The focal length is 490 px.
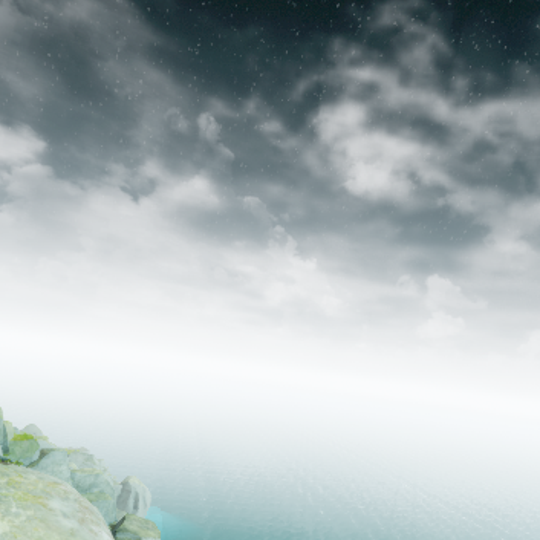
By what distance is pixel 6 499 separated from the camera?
19683 mm

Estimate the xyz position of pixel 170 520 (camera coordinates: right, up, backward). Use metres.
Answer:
(-14.30, -38.27, -73.07)

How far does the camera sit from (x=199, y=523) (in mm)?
78180

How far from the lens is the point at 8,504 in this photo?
1939 cm

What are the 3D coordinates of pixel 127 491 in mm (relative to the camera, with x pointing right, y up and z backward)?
(-18253, -30142, -66287)

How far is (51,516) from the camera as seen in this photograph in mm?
19851

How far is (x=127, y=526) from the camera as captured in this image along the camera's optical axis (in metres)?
26.9

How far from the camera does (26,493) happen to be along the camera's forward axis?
2083 centimetres

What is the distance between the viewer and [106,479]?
2982 cm

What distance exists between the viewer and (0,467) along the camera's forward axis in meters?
22.3

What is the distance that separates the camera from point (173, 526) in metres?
72.0
